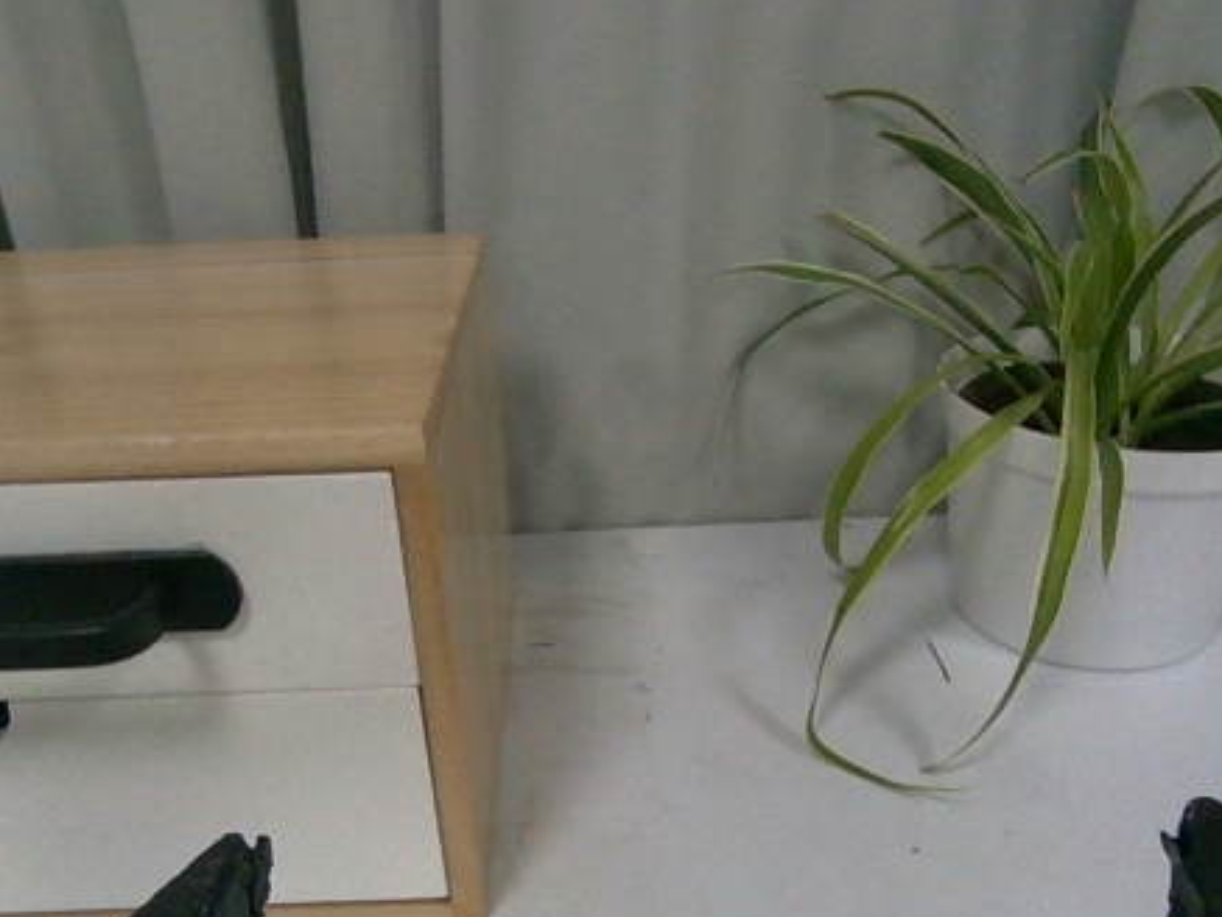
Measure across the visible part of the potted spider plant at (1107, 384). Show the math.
Real size: about 29.5 cm
Opposite edges: (1101, 104), (1114, 666)
Size in pixels = sqrt((1114 - 1101)^2 + (666 - 104)^2) = 562 px
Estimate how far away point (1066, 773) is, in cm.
51.3
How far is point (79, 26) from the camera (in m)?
0.546
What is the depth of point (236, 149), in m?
0.573
